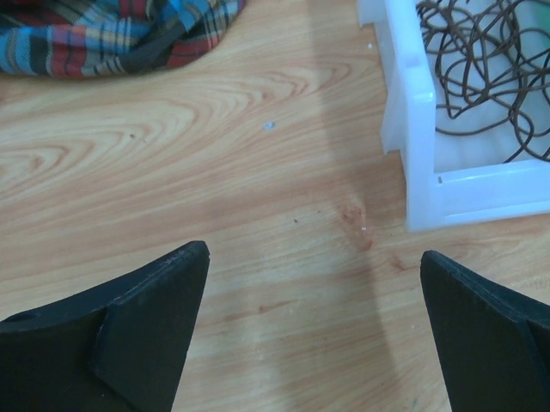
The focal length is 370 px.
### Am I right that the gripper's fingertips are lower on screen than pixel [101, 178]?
Yes.

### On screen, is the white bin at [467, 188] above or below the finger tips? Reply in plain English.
The white bin at [467, 188] appears above the finger tips in the photo.

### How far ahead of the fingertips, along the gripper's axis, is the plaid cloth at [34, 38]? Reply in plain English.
Projected onto the approach axis, the distance from the fingertips to the plaid cloth comes to 128 millimeters.

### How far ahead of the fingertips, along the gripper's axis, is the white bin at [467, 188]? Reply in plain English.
Projected onto the approach axis, the distance from the fingertips to the white bin comes to 31 millimeters.

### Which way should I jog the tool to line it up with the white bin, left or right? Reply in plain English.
With respect to the fingers, the white bin is located on the right.

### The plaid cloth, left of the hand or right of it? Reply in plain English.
Compared with the jaws, the plaid cloth is off to the left.

